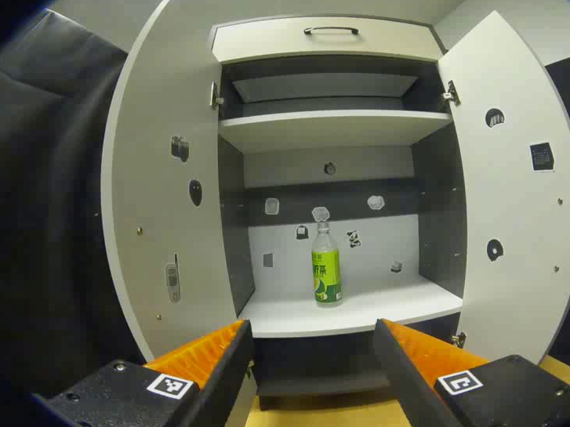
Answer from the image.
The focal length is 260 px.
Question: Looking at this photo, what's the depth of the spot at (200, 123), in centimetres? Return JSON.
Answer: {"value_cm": 35.0}

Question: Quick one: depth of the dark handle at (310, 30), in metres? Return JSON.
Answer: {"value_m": 0.389}

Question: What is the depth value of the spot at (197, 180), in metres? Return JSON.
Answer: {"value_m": 0.343}

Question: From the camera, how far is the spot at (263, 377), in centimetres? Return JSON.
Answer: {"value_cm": 49.2}

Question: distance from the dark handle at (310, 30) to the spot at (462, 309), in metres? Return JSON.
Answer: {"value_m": 0.734}

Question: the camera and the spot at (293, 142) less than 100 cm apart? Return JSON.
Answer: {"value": true}

